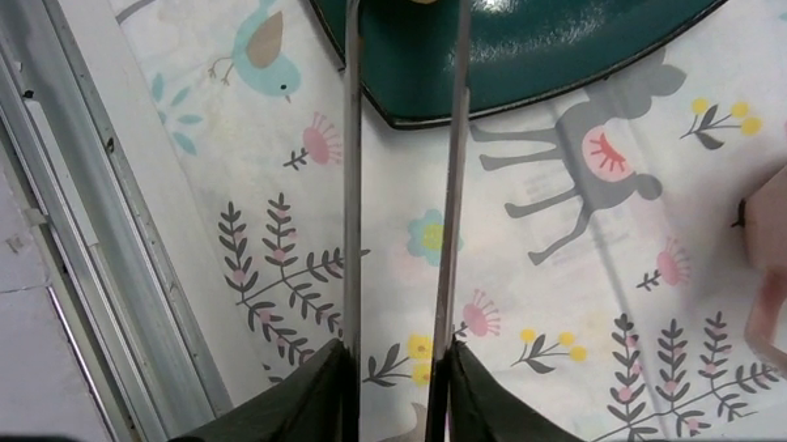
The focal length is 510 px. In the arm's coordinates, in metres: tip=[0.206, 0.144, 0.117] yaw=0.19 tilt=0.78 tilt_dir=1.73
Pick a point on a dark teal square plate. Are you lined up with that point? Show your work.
Dark teal square plate: pixel (553, 33)
Where the gripper would land, going straight down: (400, 307)
Gap right in the picture ≈ 0.066 m
Gap up in the picture ≈ 0.123 m
Picture right, in the arm's axes = (cos(yaw), sin(yaw)) = (cos(0.19), sin(0.19)) = (0.982, 0.189)
Picture up, in the arm's axes = (-sin(yaw), cos(yaw)) = (-0.189, 0.982)
Move = gap right × picture right + gap up × picture up = 0.066 × (0.982, 0.189) + 0.123 × (-0.189, 0.982) = (0.042, 0.133) m
New position = tip + move = (0.206, 0.144) + (0.042, 0.133) = (0.248, 0.277) m
Length of the move = √(0.042² + 0.133²) = 0.139 m
Lined up (within 0.02 m)? 0.139 ≥ 0.02, so no
